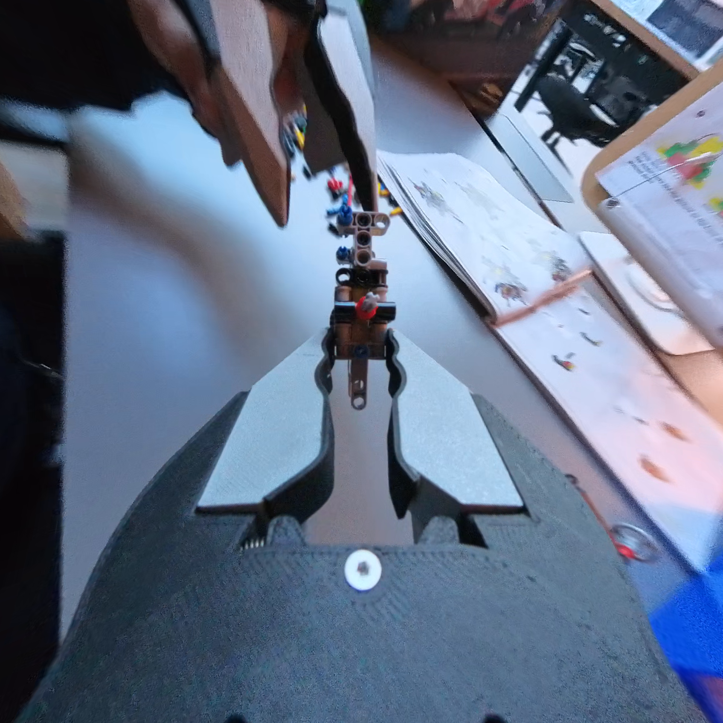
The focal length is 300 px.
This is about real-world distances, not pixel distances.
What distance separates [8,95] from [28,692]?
0.393 metres

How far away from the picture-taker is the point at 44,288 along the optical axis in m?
0.289

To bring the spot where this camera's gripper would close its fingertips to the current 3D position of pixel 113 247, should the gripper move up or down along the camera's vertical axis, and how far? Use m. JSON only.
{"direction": "up", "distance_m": 0.068}

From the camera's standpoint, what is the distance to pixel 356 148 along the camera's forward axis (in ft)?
0.563

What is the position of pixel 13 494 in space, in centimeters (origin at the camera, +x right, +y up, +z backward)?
(-22.9, -8.8, -20.0)

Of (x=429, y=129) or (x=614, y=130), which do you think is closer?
(x=429, y=129)

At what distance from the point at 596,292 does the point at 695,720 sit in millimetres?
491

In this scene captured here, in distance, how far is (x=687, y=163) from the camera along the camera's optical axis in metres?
0.349

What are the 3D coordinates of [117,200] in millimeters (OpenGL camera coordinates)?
(-191, 126, -238)

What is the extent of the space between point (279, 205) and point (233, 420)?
0.112m

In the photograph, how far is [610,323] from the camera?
0.381m

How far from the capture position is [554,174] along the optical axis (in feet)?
1.873

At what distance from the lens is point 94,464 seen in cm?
16.1

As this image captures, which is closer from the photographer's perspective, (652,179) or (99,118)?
(99,118)

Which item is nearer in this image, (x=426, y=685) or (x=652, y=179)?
(x=426, y=685)

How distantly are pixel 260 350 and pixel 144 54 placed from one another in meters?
0.208

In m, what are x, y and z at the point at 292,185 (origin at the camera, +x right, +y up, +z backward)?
(-0.072, 0.183, -0.315)

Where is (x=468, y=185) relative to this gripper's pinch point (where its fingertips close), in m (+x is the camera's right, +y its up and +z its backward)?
(0.152, 0.235, -0.276)

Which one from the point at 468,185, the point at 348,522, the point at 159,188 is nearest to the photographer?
the point at 348,522

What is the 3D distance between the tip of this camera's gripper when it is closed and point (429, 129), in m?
0.493

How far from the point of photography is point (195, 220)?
254mm

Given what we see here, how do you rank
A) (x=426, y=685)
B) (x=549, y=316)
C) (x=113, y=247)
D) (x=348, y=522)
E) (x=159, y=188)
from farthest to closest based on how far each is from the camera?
(x=549, y=316), (x=159, y=188), (x=113, y=247), (x=348, y=522), (x=426, y=685)

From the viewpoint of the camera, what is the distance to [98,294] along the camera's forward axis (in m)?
0.201

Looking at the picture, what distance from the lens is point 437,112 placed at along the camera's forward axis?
1.717ft

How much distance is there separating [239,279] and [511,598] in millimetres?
251

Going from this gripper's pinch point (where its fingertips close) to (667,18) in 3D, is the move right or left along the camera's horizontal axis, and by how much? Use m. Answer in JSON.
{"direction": "right", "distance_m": 1.748}

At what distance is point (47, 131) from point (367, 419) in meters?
0.372
